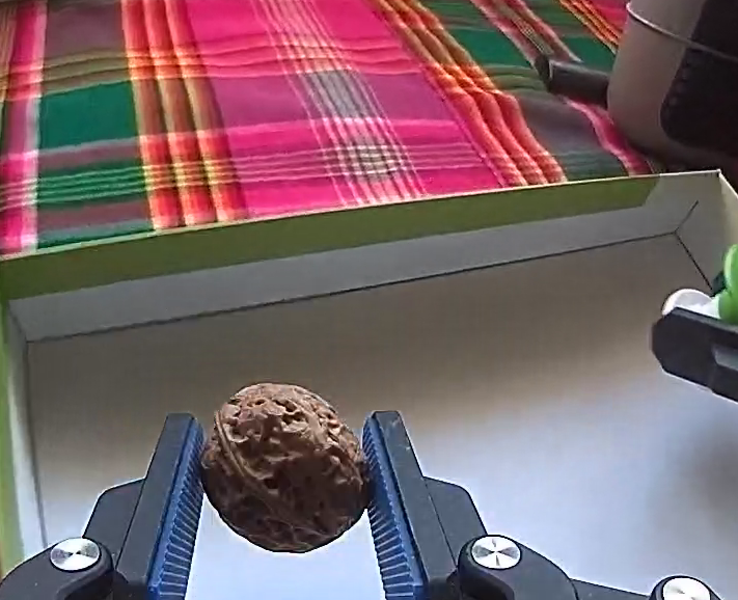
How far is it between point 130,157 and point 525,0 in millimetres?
269

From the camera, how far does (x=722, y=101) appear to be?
241 millimetres

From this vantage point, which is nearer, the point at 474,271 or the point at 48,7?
the point at 474,271

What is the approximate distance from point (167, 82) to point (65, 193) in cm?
6.9

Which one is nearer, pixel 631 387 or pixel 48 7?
pixel 631 387

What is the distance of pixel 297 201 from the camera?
0.667ft

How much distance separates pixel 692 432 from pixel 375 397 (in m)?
0.106

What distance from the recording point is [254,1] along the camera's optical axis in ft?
0.919

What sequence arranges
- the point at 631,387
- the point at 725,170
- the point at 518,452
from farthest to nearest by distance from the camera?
the point at 725,170
the point at 631,387
the point at 518,452

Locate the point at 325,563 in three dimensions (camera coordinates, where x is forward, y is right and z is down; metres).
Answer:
(0.139, -0.009, 0.061)

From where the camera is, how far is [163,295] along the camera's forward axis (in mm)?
155

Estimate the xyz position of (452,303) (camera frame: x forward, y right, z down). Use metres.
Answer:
(0.190, 0.025, 0.001)

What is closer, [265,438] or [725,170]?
[265,438]

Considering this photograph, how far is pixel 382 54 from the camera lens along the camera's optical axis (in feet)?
0.892

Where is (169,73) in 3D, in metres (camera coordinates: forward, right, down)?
(0.230, -0.076, -0.089)

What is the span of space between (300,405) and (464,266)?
3.88 inches

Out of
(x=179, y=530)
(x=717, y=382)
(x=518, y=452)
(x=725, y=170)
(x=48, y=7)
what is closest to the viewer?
(x=179, y=530)

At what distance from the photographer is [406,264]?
0.599 ft

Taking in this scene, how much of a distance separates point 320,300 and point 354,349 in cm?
1.7

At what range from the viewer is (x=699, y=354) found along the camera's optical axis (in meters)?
0.154

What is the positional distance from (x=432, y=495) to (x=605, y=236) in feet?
0.486

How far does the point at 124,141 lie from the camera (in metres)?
0.204

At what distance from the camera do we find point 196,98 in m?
0.224
